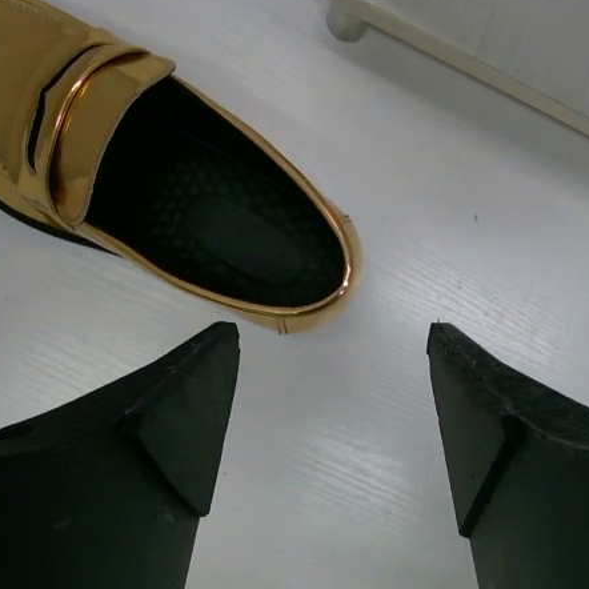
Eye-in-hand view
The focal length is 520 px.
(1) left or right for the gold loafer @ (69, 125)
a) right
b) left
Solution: b
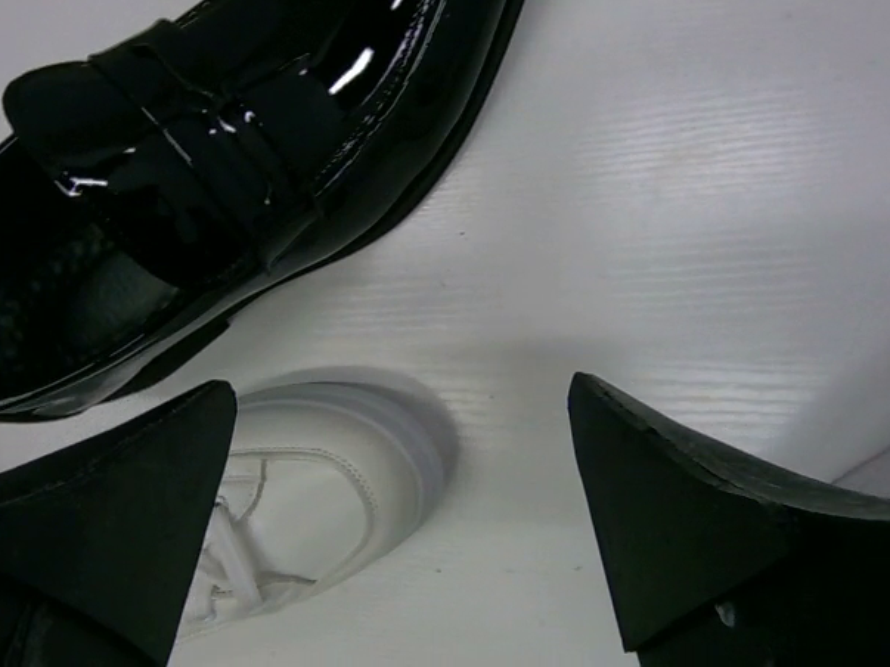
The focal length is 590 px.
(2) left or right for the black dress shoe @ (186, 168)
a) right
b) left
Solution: b
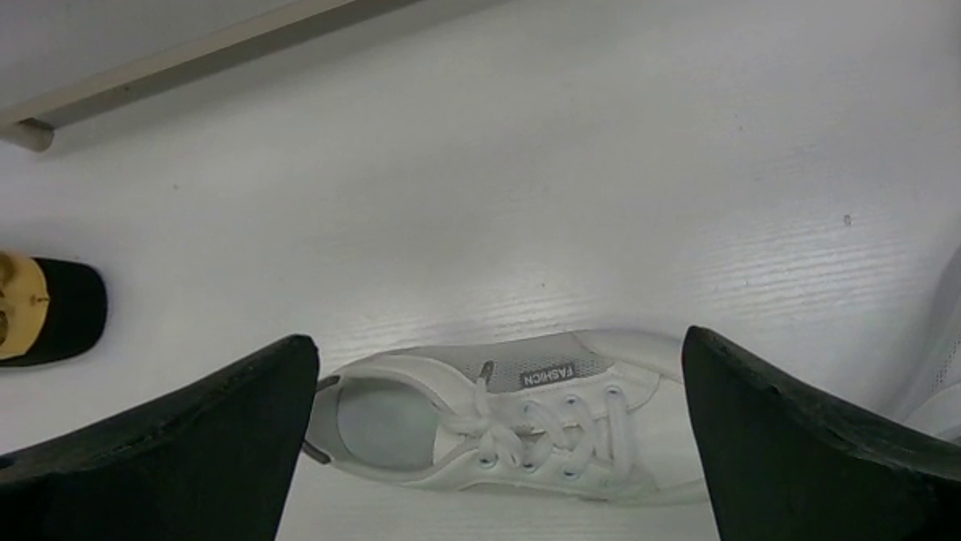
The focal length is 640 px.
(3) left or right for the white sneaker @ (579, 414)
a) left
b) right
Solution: b
